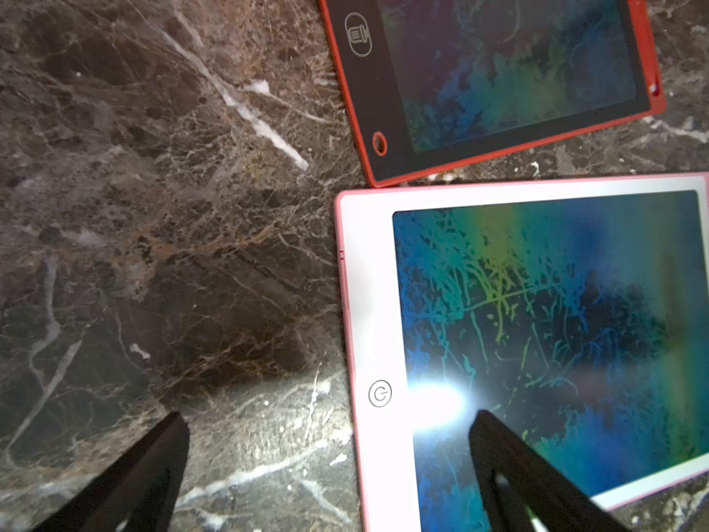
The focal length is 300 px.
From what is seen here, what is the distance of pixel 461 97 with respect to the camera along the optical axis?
167 mm

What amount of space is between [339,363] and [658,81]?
0.28 metres

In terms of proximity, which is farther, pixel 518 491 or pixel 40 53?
pixel 40 53

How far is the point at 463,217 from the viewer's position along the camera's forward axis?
166 millimetres

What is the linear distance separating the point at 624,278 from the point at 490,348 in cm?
10.6

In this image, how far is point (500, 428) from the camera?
3.48 inches

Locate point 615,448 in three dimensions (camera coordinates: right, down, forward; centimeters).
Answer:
(15.7, 10.3, 19.8)

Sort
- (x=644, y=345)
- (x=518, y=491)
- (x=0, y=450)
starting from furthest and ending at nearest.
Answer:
1. (x=644, y=345)
2. (x=0, y=450)
3. (x=518, y=491)

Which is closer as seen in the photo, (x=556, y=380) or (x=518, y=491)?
(x=518, y=491)

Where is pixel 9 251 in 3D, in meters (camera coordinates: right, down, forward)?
(-0.135, -0.005, 0.104)

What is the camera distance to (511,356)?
0.17 m

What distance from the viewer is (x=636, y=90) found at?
8.29 inches

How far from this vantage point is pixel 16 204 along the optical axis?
10.5cm

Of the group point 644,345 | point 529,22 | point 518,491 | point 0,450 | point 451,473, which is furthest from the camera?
point 644,345

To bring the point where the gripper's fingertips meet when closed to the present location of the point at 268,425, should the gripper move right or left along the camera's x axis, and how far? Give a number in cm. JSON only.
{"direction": "left", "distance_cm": 3.2}

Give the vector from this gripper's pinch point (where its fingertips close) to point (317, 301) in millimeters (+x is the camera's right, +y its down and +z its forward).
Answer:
(-10, -32, 48)

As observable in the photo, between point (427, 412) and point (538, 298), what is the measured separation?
0.09m

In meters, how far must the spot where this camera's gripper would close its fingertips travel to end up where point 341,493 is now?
0.07

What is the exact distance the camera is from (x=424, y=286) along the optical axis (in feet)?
0.52

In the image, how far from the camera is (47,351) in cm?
10.9

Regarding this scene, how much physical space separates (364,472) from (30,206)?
18.0 centimetres

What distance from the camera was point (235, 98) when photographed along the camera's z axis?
13.2 centimetres

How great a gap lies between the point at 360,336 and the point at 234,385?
62mm

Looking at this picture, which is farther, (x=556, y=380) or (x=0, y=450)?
(x=556, y=380)

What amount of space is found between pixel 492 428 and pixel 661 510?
216mm

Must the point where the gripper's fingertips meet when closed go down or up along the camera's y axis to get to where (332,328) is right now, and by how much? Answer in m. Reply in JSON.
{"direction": "up", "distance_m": 0.020}

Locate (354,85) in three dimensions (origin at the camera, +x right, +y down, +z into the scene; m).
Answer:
(-0.001, -0.084, 0.148)
